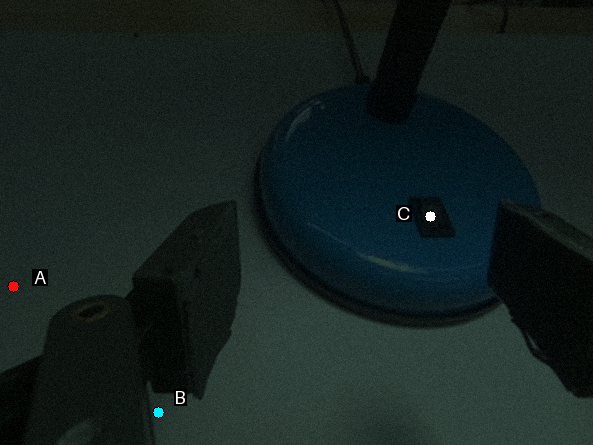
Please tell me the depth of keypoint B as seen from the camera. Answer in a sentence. Keypoint B sits 13.4 centimetres from the camera.
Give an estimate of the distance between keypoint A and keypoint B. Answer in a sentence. As the crow flies, keypoint A to keypoint B is 7.5 centimetres.
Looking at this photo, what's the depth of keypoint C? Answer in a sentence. In camera coordinates, keypoint C has a depth of 16.4 centimetres.
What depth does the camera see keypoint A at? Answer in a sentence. Keypoint A appears at a camera distance of 15.7 centimetres.
